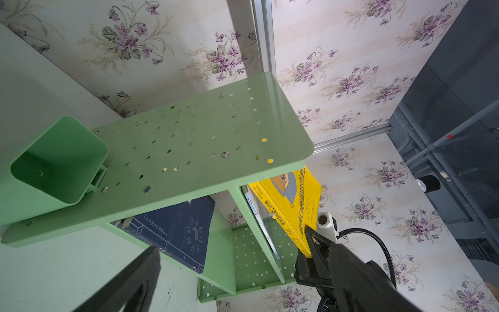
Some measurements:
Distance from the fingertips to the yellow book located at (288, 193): 21.1 cm.
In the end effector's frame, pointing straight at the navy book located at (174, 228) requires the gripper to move down.
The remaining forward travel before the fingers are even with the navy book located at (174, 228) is 12.7 cm.
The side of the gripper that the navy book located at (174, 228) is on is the left.
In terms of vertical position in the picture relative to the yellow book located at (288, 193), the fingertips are further down.
